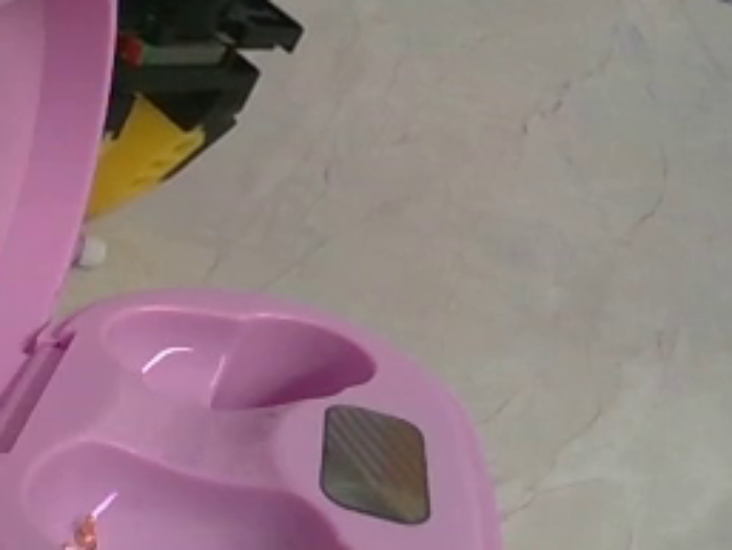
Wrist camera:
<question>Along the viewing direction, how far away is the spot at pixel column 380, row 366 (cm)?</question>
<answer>10.3 cm</answer>
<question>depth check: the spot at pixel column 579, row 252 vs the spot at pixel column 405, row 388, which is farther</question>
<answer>the spot at pixel column 579, row 252</answer>
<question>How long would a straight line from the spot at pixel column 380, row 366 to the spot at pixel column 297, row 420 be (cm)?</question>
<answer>1.5 cm</answer>
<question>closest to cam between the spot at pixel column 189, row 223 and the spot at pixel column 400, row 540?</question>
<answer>the spot at pixel column 400, row 540</answer>
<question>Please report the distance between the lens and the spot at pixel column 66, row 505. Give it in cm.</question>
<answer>7.7 cm</answer>
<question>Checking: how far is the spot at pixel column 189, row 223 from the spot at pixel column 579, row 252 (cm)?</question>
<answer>16.4 cm</answer>
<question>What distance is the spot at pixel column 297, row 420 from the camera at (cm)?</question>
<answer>8.9 cm</answer>
